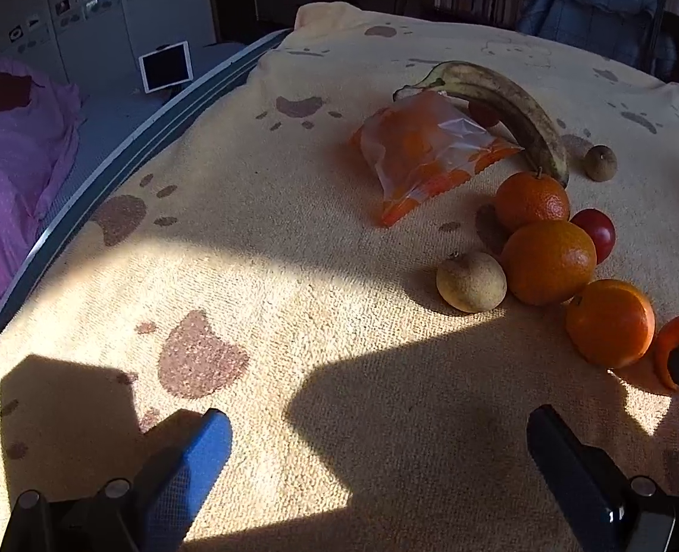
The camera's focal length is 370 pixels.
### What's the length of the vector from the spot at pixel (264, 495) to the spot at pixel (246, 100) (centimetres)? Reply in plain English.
Between the spot at pixel (264, 495) and the spot at pixel (246, 100), the distance is 29.3 cm.

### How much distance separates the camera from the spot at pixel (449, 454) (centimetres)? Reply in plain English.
The z-distance from the camera to the spot at pixel (449, 454) is 11.3 cm.

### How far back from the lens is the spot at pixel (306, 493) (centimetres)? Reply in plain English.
The spot at pixel (306, 493) appears at a camera distance of 10.9 cm.

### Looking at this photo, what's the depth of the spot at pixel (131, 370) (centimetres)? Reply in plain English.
Along the camera's viewing axis, the spot at pixel (131, 370) is 14.1 cm out.

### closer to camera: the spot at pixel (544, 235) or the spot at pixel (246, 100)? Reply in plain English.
Of the spot at pixel (544, 235) and the spot at pixel (246, 100), the lower depth value goes to the spot at pixel (544, 235).

